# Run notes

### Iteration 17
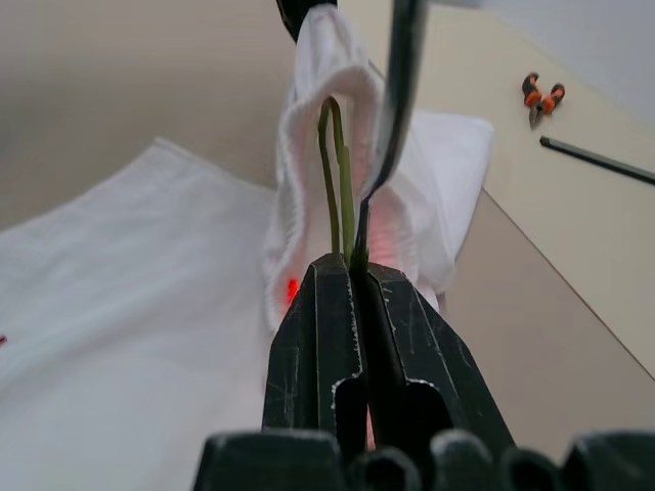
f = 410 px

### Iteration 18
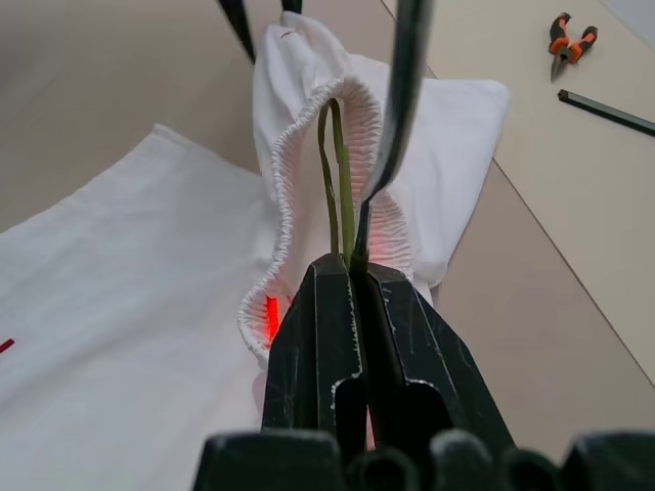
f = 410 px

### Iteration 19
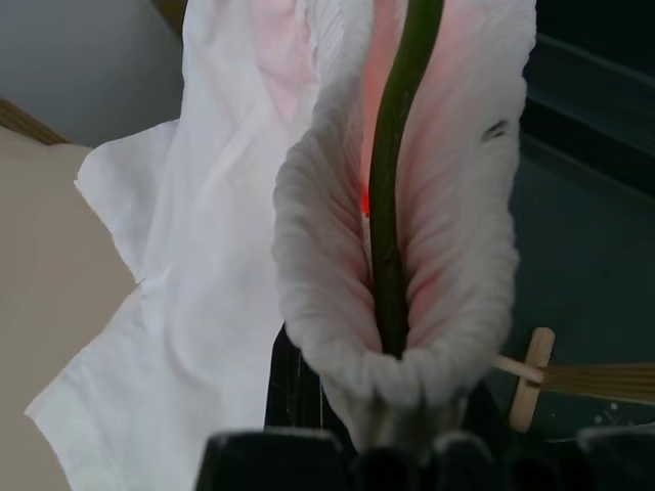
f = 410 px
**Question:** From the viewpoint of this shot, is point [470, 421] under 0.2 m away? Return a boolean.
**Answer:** true

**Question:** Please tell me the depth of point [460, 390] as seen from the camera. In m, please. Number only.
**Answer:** 0.068

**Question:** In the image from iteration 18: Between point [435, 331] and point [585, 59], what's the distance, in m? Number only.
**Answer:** 0.514

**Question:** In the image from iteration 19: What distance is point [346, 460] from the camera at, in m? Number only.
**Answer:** 0.047

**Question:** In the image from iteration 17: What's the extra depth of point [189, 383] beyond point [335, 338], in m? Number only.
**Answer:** 0.145

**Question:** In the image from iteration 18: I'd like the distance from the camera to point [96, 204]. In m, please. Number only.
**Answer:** 0.265

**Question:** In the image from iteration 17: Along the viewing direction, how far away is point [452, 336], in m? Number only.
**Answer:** 0.066

